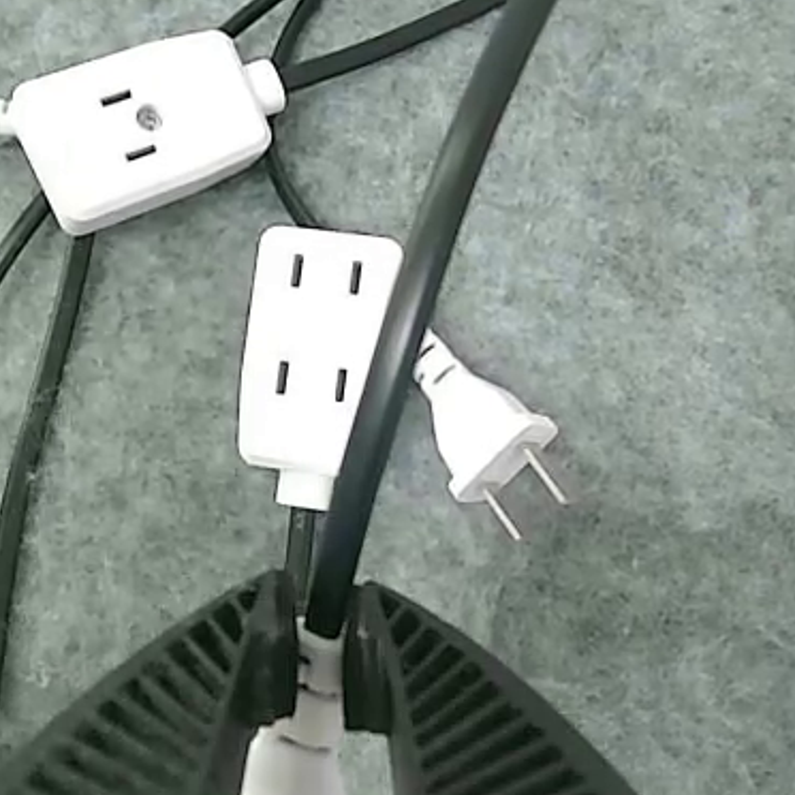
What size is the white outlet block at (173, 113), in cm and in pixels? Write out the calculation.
Real size ≈ 5.7 cm
Edges: (32, 167), (276, 75)
Size in the image = √((276 - 32)² + (167 - 75)²) = 261 px
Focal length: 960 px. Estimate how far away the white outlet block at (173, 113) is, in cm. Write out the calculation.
Distance from the camera = focal length × real size / size in the image = 960 × 5.7 / 261 = 21.0 cm
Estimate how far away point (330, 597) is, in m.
0.132
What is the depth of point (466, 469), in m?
0.198
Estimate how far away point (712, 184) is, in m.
0.226
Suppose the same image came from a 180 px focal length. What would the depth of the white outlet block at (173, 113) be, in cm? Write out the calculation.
Distance from the camera = focal length × real size / size in the image = 180 × 5.7 / 261 = 3.9 cm
